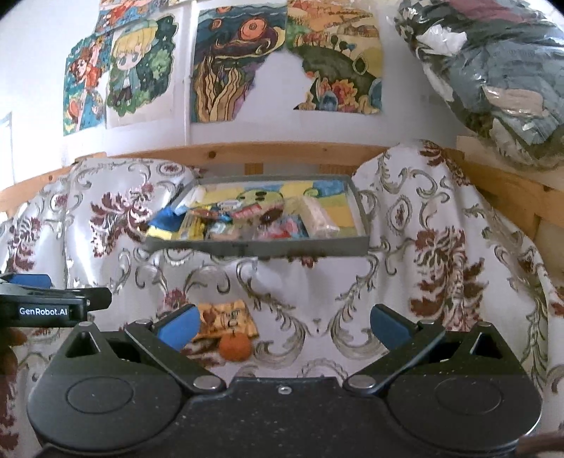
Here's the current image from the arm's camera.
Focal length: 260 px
(1) I'd like the distance from the camera to point (264,156). Measure in mm.
Solution: 624mm
(2) Is point (355,197) or is point (293,196) the farther one from the camera?
Solution: point (293,196)
(3) For this image, determine the depth of point (273,119). Measure in mm.
Solution: 646mm
(4) What's the depth of point (275,124) in this frame in mm?
Solution: 651mm
(5) Find the depth of point (371,181). Measure in mm.
Solution: 505mm
(6) For this image, determine the depth of point (262,234). Measure in mm.
Solution: 379mm
